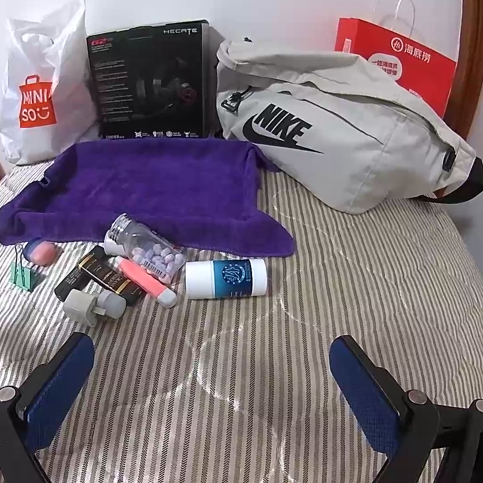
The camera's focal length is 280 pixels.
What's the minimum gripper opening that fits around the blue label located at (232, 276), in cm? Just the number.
3.4

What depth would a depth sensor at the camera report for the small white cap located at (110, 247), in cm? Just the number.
29.1

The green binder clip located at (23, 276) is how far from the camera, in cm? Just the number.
27.6

